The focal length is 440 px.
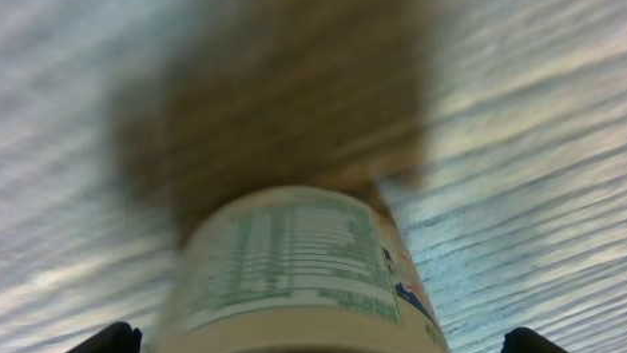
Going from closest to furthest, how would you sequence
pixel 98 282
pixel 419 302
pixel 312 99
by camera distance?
pixel 419 302 → pixel 312 99 → pixel 98 282

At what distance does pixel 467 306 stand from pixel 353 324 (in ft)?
0.27

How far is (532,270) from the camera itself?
0.13 meters

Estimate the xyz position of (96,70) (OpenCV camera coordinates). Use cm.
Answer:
(-5.0, -2.5, 10.3)

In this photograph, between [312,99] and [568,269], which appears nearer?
[312,99]

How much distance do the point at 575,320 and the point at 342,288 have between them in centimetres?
11.1

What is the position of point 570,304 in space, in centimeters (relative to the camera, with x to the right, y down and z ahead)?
(8.6, 4.3, 14.0)

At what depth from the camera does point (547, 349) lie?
76mm

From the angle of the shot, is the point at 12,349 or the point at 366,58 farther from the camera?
the point at 12,349

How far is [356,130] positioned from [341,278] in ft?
0.15

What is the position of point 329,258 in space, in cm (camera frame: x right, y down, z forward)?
(0.3, 1.6, 8.5)

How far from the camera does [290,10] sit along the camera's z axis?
99mm

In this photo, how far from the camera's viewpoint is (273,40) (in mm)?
102

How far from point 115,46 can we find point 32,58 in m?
0.02

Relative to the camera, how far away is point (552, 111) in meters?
0.11

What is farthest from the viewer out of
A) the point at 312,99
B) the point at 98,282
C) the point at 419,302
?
the point at 98,282

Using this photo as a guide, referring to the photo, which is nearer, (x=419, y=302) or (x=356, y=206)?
(x=419, y=302)

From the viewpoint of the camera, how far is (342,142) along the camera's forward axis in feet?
0.37

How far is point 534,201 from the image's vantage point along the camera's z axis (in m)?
0.12

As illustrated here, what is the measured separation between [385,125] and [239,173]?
4.0 centimetres

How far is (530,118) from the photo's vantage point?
0.368ft

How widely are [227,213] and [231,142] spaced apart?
0.02 meters

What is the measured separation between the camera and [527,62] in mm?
106
